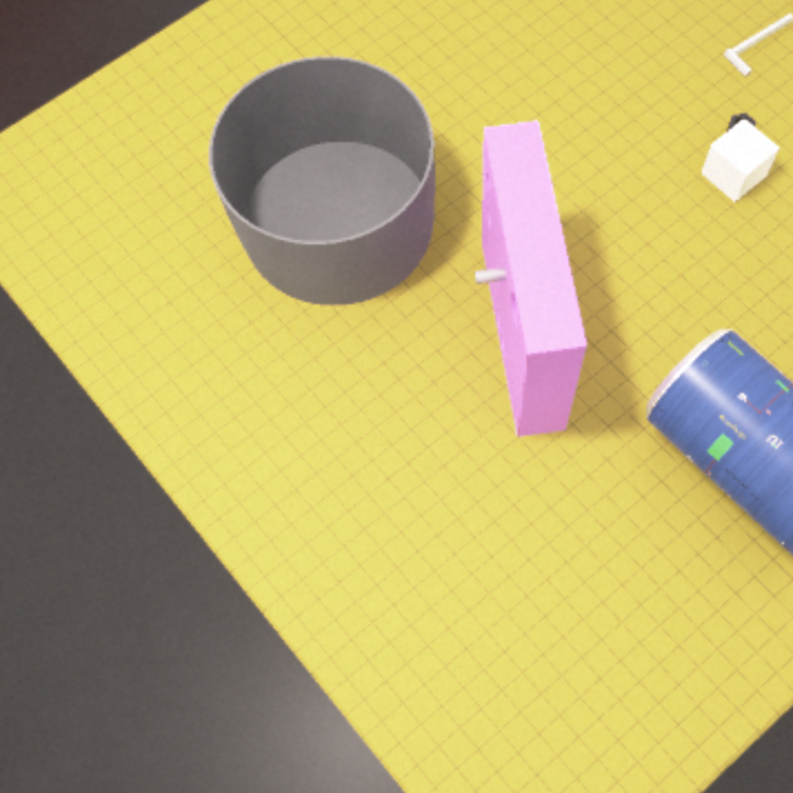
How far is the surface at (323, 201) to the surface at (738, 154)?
~25.5 cm
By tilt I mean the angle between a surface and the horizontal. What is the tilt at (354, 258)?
~89 deg
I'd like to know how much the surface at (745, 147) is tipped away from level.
~0 deg
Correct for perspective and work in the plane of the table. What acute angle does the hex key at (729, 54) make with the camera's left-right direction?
~34 deg
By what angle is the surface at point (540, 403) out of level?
~90 deg
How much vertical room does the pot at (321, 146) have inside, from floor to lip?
~6.9 cm
